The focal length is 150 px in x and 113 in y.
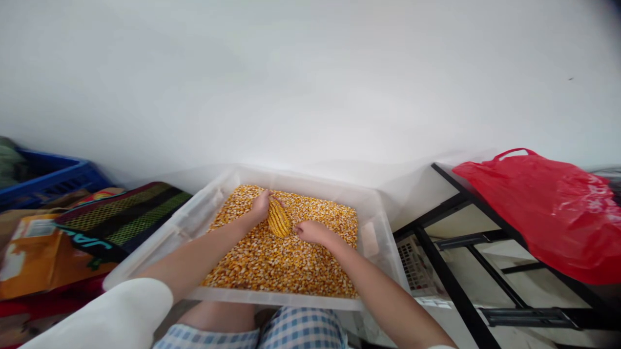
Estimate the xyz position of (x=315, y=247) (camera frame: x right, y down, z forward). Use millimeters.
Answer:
(16, 292, 464)

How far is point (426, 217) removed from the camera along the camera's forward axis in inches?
18.20

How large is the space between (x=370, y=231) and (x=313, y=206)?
0.703 feet

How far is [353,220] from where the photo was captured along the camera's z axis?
566mm

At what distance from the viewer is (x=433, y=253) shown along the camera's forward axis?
410mm

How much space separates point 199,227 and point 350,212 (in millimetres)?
467

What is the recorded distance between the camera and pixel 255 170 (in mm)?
522

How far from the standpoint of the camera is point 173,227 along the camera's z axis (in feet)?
1.065

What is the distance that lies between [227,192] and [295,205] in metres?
0.220

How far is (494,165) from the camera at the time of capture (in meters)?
0.273

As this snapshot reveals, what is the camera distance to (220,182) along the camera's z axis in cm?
43.1

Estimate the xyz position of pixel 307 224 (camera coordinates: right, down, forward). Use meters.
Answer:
(-0.006, 0.172, 0.405)

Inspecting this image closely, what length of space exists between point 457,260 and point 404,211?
0.502 meters

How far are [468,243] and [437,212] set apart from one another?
0.374 feet

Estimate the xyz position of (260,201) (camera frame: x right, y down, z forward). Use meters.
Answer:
(-0.137, 0.101, 0.447)

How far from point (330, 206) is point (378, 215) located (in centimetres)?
18.2

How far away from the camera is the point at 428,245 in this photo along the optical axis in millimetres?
429

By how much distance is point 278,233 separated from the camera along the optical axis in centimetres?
46.6
